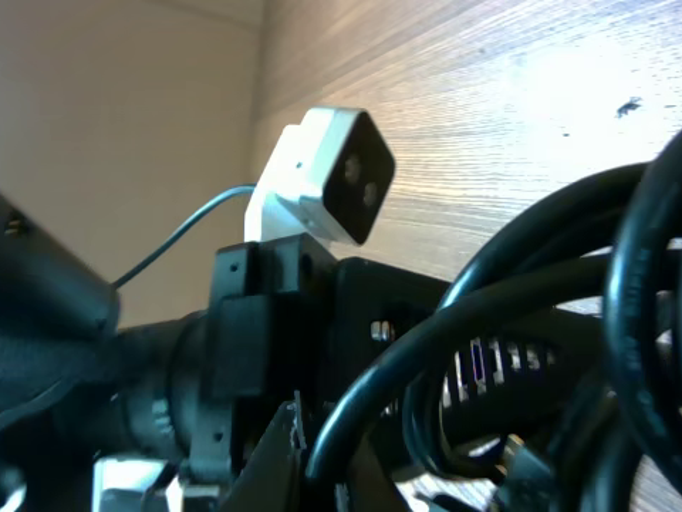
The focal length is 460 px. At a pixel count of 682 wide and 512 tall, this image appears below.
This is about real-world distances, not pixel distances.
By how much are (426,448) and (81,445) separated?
126 millimetres

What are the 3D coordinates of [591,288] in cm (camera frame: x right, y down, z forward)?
(4.1, 0.5, 7.7)

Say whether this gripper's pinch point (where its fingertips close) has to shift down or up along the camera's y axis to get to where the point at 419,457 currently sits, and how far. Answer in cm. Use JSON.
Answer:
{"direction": "down", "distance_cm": 1.8}

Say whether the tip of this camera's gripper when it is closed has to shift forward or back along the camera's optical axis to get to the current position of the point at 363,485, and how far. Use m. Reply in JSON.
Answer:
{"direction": "back", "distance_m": 0.034}

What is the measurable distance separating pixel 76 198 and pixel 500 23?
0.695m

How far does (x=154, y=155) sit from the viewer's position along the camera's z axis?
0.781 metres

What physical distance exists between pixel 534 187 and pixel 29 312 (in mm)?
268

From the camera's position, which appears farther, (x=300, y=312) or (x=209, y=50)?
(x=209, y=50)

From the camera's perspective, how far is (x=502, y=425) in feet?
0.405

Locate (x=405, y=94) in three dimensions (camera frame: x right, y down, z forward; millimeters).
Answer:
(57, -144, 413)

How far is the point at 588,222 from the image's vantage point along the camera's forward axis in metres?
0.085

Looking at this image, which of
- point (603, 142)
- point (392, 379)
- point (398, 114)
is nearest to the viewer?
point (392, 379)

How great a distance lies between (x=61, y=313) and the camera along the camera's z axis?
0.145 metres

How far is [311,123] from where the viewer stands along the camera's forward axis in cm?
16.6

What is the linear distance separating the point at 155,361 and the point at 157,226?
2.334 feet

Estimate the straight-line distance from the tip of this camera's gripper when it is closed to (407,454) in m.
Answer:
0.041

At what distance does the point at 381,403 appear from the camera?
0.072 m

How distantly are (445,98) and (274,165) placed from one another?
0.242 metres

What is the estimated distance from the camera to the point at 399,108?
0.421 metres

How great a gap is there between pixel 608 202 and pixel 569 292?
21mm

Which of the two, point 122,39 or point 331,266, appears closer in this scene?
point 331,266

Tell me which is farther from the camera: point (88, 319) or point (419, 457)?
point (88, 319)

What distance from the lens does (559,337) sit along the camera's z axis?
0.413ft

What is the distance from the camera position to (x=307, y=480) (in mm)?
69

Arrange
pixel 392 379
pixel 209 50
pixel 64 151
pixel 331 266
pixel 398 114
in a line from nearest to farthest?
1. pixel 392 379
2. pixel 331 266
3. pixel 398 114
4. pixel 64 151
5. pixel 209 50

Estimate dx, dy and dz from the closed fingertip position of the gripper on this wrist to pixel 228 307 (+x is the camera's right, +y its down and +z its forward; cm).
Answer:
(-2.6, -2.0, 3.1)

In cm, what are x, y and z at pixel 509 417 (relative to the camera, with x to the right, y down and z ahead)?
(4.4, 4.3, 12.4)
